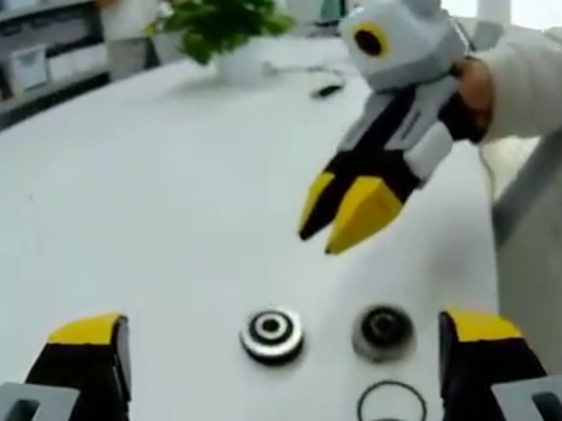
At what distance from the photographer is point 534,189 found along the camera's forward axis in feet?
0.905

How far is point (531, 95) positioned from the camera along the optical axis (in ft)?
0.668

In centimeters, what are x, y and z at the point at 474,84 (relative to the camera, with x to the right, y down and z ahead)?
(14.5, -8.9, 20.0)

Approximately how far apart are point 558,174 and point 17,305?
552 mm

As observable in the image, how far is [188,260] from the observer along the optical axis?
0.298 metres

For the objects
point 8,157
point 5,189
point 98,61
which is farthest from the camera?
point 98,61

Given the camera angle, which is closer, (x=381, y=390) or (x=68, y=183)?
(x=381, y=390)

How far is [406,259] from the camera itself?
0.280m

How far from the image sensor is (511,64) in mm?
200

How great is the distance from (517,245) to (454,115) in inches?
7.87

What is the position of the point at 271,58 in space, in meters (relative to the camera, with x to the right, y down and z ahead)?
(-0.034, -0.568, 1.135)

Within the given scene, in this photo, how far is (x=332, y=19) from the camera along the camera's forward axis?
184.6 cm

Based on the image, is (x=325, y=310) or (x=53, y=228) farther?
(x=53, y=228)

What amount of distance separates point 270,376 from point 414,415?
0.097m

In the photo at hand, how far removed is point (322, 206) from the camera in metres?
0.218

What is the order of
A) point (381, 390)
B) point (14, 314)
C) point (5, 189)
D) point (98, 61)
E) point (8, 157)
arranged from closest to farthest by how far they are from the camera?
point (381, 390)
point (14, 314)
point (5, 189)
point (8, 157)
point (98, 61)

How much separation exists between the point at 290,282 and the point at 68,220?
290mm

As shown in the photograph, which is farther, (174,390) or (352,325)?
(352,325)

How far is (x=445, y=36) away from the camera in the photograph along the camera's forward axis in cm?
17.2

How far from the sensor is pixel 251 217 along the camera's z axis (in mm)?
349

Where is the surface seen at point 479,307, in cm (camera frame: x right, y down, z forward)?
(15.8, 8.3, 22.3)

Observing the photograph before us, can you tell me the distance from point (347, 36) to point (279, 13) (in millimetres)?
664

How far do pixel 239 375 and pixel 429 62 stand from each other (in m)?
0.239
